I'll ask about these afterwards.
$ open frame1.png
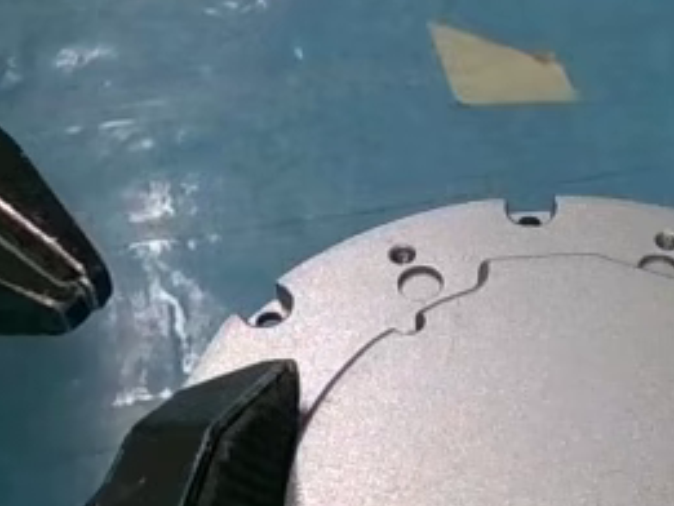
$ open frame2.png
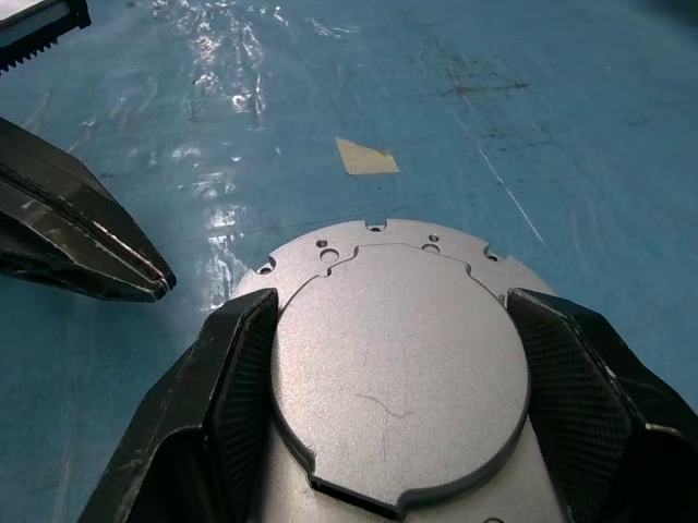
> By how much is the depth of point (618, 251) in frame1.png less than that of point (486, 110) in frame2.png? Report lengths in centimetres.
12.3 cm
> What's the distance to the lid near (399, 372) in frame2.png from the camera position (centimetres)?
~8.5 cm
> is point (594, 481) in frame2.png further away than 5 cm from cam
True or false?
true
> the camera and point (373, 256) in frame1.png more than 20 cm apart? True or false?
false
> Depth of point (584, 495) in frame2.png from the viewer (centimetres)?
~7.0 cm
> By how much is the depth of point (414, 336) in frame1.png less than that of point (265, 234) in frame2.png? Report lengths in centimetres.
7.1 cm
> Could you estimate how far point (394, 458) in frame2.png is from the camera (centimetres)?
~7.3 cm
